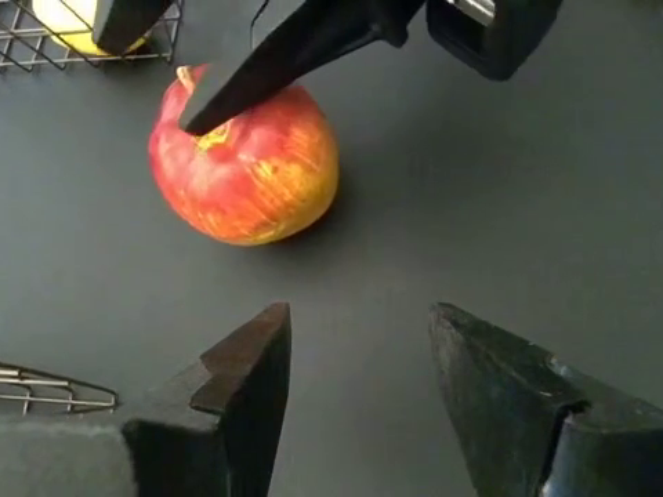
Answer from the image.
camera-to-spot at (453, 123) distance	0.240 meters
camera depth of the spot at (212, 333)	0.226 meters
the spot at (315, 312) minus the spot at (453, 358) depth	0.132 meters
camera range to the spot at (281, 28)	0.126 meters
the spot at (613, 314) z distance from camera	0.200 meters
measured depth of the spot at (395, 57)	0.258 meters
